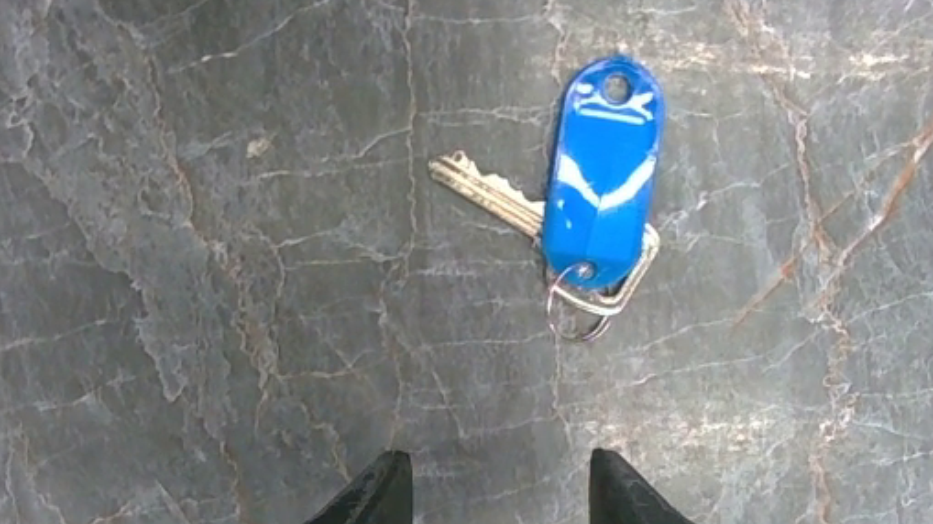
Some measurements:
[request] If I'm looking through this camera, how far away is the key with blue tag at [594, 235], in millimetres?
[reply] 171
